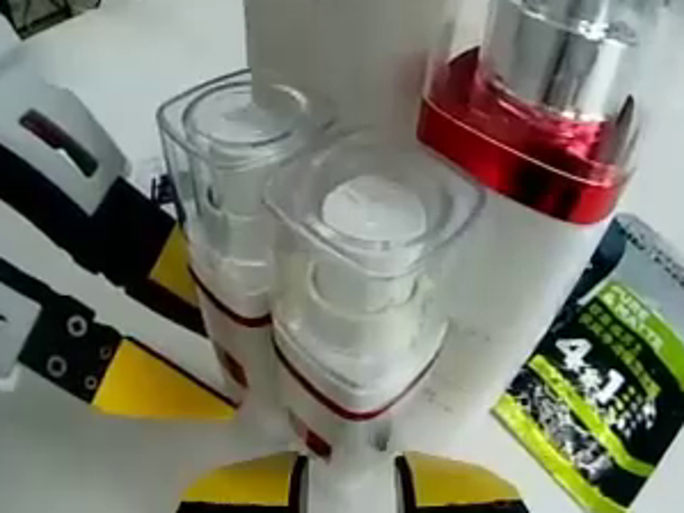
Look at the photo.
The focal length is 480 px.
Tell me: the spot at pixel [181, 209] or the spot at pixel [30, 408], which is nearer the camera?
The spot at pixel [181, 209]
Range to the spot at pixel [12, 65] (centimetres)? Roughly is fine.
10 cm
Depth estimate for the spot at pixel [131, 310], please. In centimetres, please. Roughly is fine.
19 cm
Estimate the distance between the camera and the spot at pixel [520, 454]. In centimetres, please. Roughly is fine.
16 cm
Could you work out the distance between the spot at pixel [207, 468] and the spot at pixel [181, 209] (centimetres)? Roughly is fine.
10 cm
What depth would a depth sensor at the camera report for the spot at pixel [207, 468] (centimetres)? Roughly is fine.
15 cm
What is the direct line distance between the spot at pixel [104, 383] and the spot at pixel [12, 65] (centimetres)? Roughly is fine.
9 cm
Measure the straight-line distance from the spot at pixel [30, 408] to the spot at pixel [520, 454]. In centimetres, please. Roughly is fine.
19 cm
